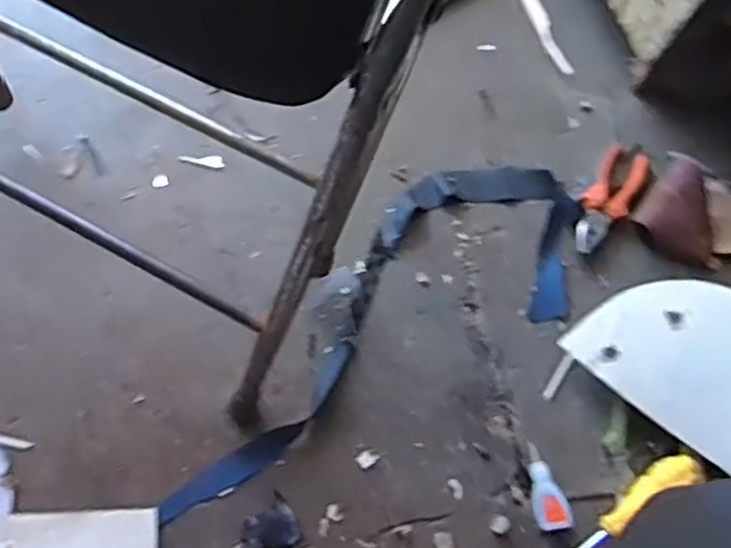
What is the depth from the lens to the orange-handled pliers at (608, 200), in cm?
82.9
